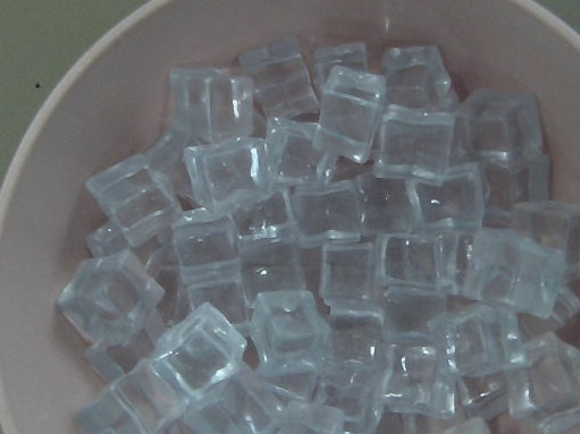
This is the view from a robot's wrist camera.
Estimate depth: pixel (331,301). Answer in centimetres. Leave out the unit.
19.7
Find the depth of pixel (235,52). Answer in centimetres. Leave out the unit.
19.2
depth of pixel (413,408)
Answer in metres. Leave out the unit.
0.189
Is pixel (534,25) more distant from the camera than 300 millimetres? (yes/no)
No
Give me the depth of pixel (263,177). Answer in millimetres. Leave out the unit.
188
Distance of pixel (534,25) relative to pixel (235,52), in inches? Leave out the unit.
3.9
